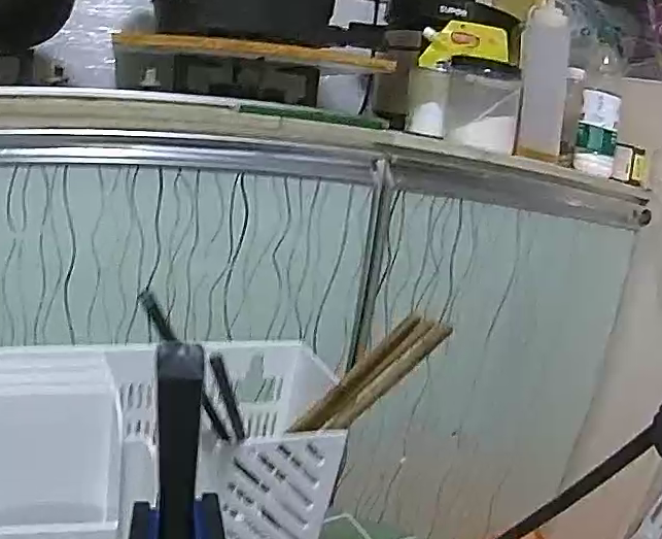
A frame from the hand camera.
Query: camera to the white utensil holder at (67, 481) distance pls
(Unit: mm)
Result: 308
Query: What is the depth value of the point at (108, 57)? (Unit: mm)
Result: 1126
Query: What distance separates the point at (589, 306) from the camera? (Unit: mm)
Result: 881
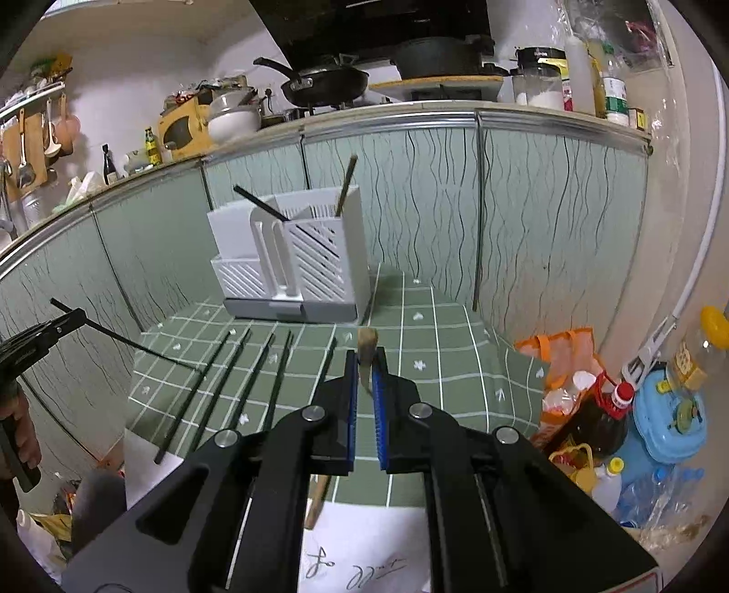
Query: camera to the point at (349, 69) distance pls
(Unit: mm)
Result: 721
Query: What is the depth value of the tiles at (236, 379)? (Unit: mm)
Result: 330
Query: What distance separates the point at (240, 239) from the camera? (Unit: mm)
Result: 393
